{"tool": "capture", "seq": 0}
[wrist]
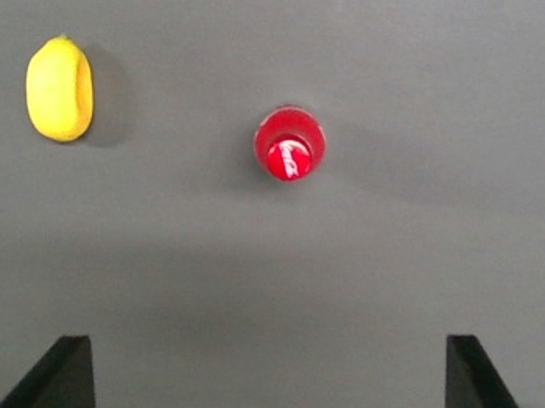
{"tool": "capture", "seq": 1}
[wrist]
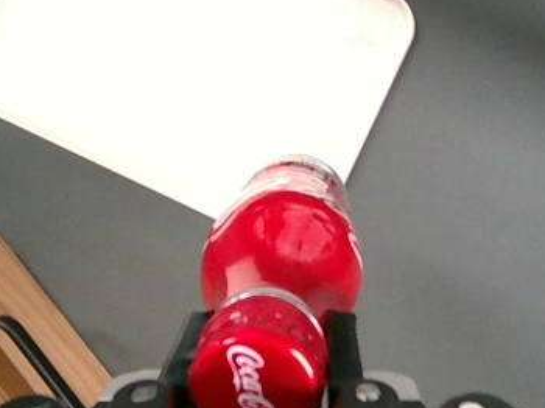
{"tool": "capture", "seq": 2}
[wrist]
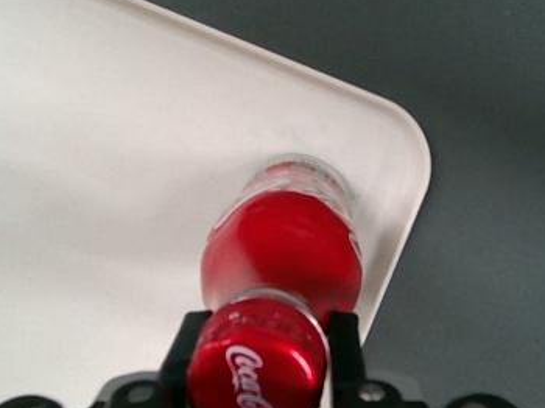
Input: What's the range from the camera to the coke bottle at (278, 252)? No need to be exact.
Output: 16cm.
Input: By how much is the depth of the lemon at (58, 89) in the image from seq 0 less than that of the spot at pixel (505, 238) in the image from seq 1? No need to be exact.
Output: 9cm.
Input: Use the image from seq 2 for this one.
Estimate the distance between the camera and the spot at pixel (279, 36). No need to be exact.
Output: 29cm.
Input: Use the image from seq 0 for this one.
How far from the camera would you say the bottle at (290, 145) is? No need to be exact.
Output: 36cm.
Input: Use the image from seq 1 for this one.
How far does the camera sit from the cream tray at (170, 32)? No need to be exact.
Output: 56cm.
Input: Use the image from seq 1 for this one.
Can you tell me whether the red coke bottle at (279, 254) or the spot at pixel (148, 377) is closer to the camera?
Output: The spot at pixel (148, 377).
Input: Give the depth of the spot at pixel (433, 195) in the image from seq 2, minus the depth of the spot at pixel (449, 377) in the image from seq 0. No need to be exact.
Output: 16cm.
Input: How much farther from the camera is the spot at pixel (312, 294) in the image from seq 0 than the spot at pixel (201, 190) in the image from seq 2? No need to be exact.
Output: 27cm.
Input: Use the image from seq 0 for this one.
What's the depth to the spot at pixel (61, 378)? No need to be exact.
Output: 13cm.
